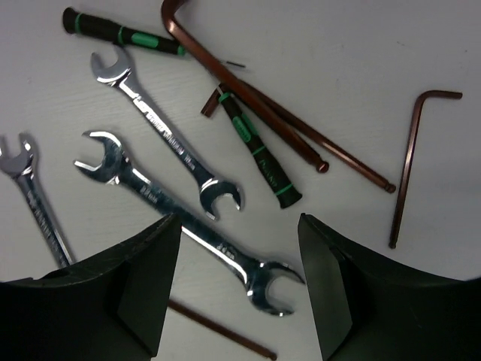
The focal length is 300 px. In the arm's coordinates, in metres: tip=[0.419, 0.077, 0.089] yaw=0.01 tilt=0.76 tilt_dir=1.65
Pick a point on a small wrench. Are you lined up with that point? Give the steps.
Small wrench: at (19, 167)
Going straight down, the gripper lands at: (247, 194)
Offset right in the image ≈ -0.195 m
Offset up in the image ≈ 0.022 m
Image right, in the arm's axes = (cos(yaw), sin(yaw)) = (cos(0.01), sin(0.01)) = (1.000, 0.010)
Image up, in the arm's axes = (-sin(yaw), cos(yaw)) = (-0.010, 1.000)
Move = offset right × image right + offset up × image up = -0.195 × (1.000, 0.010) + 0.022 × (-0.010, 1.000) = (-0.195, 0.020) m
New position = tip + move = (0.419, 0.077) + (-0.195, 0.020) = (0.224, 0.097) m
Distance to move = √((-0.195)² + 0.020²) = 0.196 m
Lined up (within 0.02 m)? 0.196 ≥ 0.02, so no
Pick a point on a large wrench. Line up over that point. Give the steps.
Large wrench: at (256, 274)
Going straight down, the gripper lands at: (247, 194)
Offset right in the image ≈ 0.007 m
Offset up in the image ≈ -0.065 m
Image right, in the arm's axes = (cos(yaw), sin(yaw)) = (cos(0.01), sin(0.01)) = (1.000, 0.010)
Image up, in the arm's axes = (-sin(yaw), cos(yaw)) = (-0.010, 1.000)
Move = offset right × image right + offset up × image up = 0.007 × (1.000, 0.010) + (-0.065) × (-0.010, 1.000) = (0.008, -0.065) m
New position = tip + move = (0.419, 0.077) + (0.008, -0.065) = (0.427, 0.012) m
Distance to move = √(0.008² + (-0.065)²) = 0.065 m
Lined up to begin with (within 0.02 m)? 0.065 ≥ 0.02, so no
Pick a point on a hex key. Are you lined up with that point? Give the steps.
Hex key: at (445, 94)
Going straight down, the gripper lands at: (247, 194)
Offset right in the image ≈ 0.148 m
Offset up in the image ≈ 0.076 m
Image right, in the arm's axes = (cos(yaw), sin(yaw)) = (cos(0.01), sin(0.01)) = (1.000, 0.010)
Image up, in the arm's axes = (-sin(yaw), cos(yaw)) = (-0.010, 1.000)
Move = offset right × image right + offset up × image up = 0.148 × (1.000, 0.010) + 0.076 × (-0.010, 1.000) = (0.147, 0.077) m
New position = tip + move = (0.419, 0.077) + (0.147, 0.077) = (0.566, 0.154) m
Distance to move = √(0.147² + 0.077²) = 0.166 m
Lined up (within 0.02 m)? 0.166 ≥ 0.02, so no
